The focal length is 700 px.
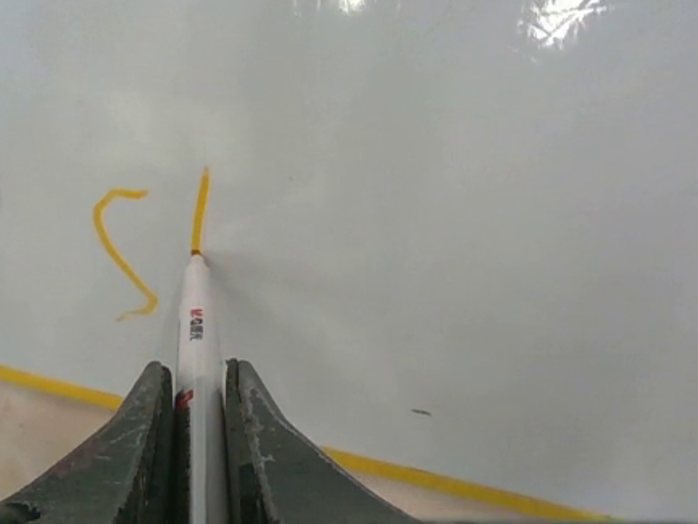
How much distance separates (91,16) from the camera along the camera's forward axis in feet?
0.61

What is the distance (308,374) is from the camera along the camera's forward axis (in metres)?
0.22

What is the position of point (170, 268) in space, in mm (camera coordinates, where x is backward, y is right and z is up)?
(-213, -56, -2)

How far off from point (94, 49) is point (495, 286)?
0.13m

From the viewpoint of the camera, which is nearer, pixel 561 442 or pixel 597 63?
pixel 597 63

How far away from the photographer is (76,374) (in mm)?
234

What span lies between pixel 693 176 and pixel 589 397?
6.6 cm

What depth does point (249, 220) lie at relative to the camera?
0.667ft

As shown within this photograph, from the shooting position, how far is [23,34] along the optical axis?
0.19 m

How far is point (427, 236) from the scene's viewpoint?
19.8 cm

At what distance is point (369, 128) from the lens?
7.43 inches

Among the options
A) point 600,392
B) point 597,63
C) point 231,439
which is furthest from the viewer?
point 600,392

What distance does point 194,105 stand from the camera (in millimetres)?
192

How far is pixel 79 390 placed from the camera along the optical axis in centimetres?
23.6

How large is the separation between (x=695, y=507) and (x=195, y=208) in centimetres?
16.9

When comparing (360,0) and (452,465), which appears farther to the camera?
(452,465)

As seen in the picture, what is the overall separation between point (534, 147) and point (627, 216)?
2.9cm

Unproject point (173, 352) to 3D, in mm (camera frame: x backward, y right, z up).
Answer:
(-226, -59, -30)

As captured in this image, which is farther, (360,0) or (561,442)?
(561,442)

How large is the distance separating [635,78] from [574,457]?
10.8 cm

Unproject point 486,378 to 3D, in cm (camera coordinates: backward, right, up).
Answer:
(-21.2, 3.9, -3.4)

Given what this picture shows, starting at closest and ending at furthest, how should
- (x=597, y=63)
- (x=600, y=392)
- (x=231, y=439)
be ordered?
(x=231, y=439)
(x=597, y=63)
(x=600, y=392)

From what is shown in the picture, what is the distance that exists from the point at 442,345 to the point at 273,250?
0.06m
